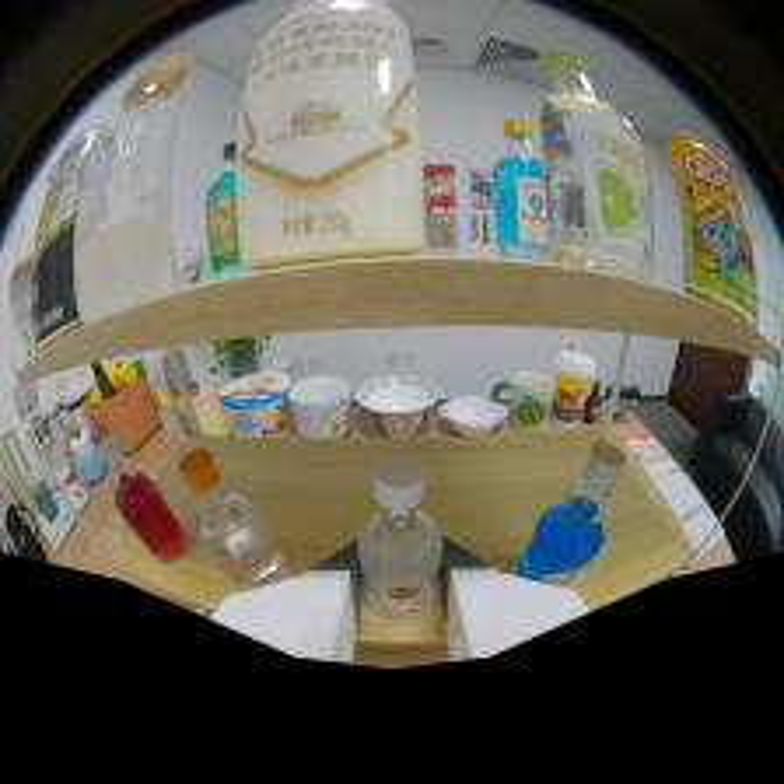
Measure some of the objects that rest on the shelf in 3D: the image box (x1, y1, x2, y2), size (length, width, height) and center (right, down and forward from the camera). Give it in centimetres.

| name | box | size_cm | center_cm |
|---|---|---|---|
| blue liquid bottle | [514, 441, 626, 584] | [3.6, 2.6, 9.9] | [8.6, 7.3, 11.8] |
| clear bottle with orange cap | [178, 448, 287, 588] | [3.7, 2.4, 9.8] | [-7.9, 7.7, 12.9] |

